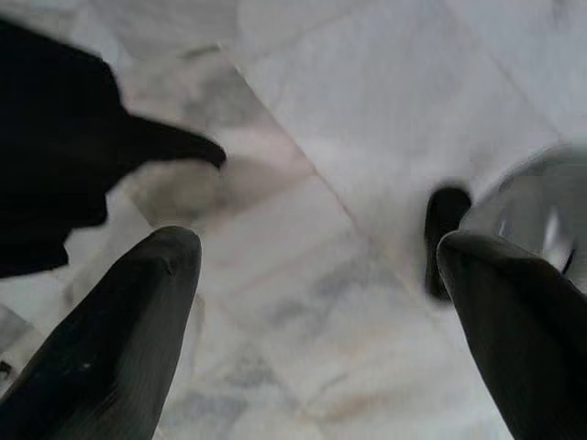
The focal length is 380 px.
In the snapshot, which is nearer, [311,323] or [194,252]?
[194,252]

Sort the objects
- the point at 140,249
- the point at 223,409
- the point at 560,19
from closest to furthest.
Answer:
the point at 140,249 → the point at 560,19 → the point at 223,409

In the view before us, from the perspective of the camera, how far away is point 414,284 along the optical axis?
0.613m

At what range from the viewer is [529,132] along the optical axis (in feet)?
1.877

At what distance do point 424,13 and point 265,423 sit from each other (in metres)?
0.754

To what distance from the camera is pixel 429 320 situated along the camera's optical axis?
613mm

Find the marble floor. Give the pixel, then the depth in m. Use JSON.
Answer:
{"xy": [367, 92], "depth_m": 0.613}

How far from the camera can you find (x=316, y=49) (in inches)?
24.60

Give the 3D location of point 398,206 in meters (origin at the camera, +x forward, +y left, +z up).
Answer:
(0.611, -0.165, 0.023)

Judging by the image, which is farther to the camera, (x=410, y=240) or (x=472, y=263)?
(x=410, y=240)

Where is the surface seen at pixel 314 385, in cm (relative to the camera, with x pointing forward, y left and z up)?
(66.0, -2.9, -29.2)

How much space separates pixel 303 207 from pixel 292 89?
0.203 m

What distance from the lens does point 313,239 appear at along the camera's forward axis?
642 mm

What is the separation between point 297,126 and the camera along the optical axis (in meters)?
0.637

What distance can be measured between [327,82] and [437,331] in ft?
1.483

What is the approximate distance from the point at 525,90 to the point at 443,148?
0.146 metres

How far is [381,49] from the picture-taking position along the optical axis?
60.5 cm

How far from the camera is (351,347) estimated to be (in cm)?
64.2
